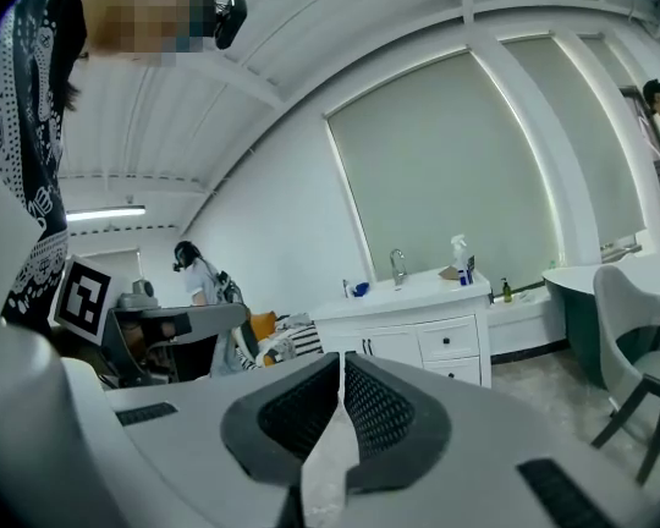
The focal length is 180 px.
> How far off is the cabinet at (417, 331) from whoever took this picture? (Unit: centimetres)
82.5 cm.
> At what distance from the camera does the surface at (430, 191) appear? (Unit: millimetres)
1236 mm.
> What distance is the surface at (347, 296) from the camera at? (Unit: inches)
55.6 in.
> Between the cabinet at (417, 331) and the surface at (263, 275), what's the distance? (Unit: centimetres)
183.1 cm.
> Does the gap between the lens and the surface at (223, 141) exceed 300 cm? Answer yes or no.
No.
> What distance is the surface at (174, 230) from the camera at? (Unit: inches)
142.6 in.
